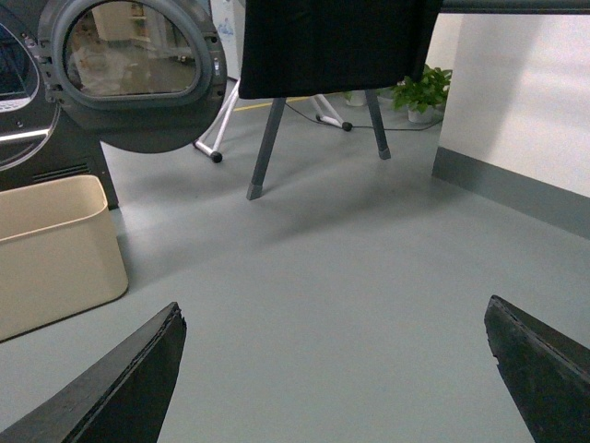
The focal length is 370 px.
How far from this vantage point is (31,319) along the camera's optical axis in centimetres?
76.1

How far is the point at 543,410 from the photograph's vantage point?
0.08 metres

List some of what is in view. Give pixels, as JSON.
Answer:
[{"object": "hamper", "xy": [55, 250]}]

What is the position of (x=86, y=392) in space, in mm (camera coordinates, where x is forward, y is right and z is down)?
(67, -39, 31)

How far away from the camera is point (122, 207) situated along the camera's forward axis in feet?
4.33

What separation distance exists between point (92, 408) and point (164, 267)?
993mm

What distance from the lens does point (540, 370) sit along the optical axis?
0.08 meters

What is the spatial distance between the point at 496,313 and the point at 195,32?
891 mm

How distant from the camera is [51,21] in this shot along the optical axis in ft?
2.51

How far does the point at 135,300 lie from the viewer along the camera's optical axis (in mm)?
880

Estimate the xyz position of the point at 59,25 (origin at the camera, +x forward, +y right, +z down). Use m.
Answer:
(0.763, -0.495, -0.421)

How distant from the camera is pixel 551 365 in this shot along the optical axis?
7.5 cm

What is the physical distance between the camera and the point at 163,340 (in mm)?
86
